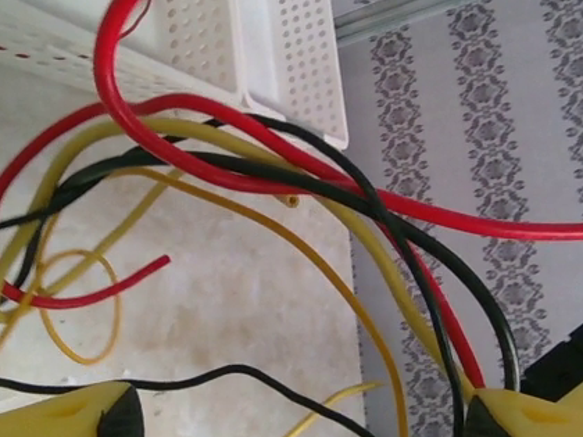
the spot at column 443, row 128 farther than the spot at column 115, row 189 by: 412 millimetres
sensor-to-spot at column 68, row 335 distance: 361 millimetres
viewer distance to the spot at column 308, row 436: 602 millimetres
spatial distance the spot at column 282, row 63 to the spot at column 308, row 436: 437 millimetres
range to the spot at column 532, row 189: 750 millimetres
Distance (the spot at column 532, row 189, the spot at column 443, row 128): 162 millimetres
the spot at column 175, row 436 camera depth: 429 millimetres
